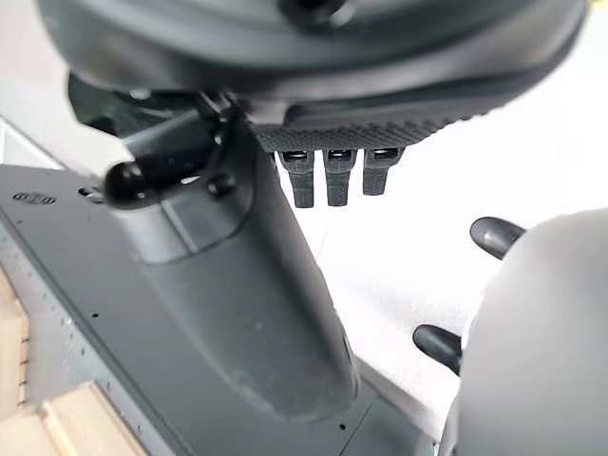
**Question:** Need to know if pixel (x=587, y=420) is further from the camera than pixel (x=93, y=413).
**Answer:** nope

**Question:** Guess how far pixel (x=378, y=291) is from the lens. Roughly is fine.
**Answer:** 616 mm

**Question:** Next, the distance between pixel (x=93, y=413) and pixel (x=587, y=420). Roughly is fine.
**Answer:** 496 mm

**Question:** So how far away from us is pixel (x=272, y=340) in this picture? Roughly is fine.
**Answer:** 66 mm

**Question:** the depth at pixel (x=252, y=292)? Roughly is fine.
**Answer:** 61 mm

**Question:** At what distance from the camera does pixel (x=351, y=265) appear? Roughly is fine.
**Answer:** 633 mm

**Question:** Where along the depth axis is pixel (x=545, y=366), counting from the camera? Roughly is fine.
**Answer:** 80 mm

